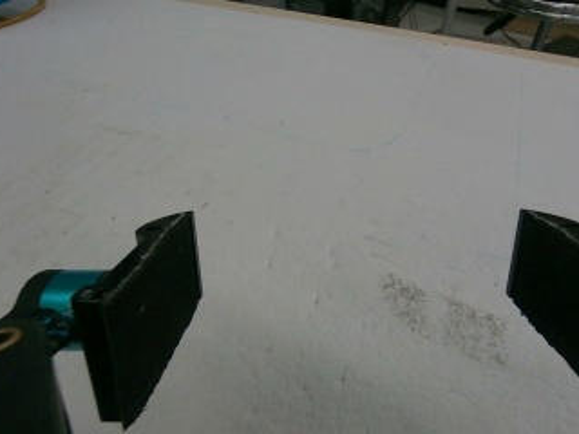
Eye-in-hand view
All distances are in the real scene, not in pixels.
* **est. distance point (x=53, y=51) to point (x=538, y=176):** 38.8cm
* **point (x=538, y=176) distance from viewpoint:** 21.3cm
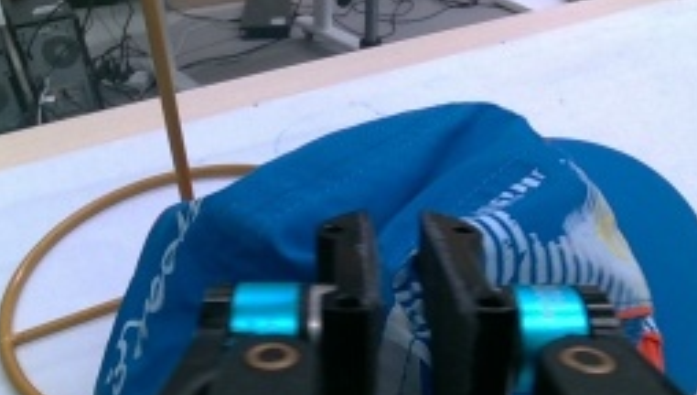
* **est. distance point (x=190, y=102) to point (x=536, y=64):** 24.0cm
* **point (x=190, y=102) distance from viewpoint:** 41.2cm
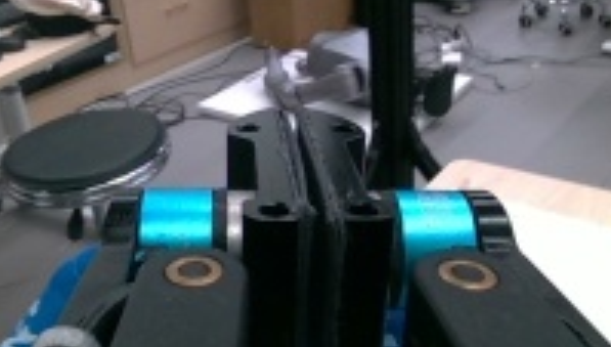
* **est. distance point (x=535, y=10) to point (x=1, y=287):** 280.7cm
* **point (x=462, y=41) distance from viewpoint:** 311.1cm
